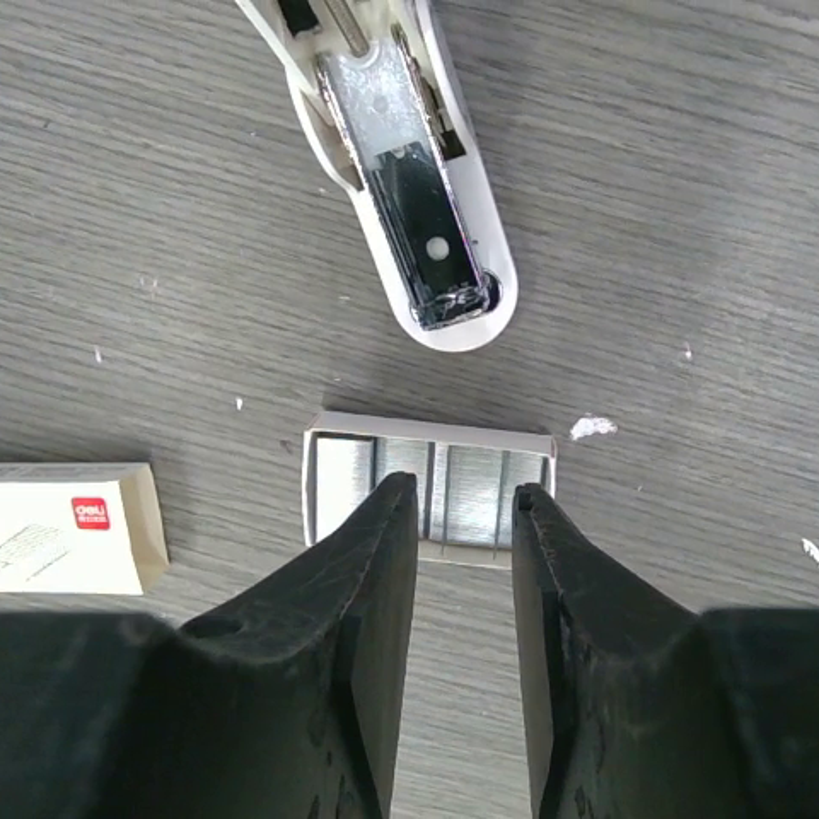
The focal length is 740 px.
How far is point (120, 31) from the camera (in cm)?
14.8
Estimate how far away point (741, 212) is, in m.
0.153
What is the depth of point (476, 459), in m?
0.168
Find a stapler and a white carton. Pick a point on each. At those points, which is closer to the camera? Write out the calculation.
Stapler: at (359, 50), depth ≈ 12.6 cm
White carton: at (17, 528), depth ≈ 17.2 cm
Compare the depths: 12.6 < 17.2
Answer: stapler
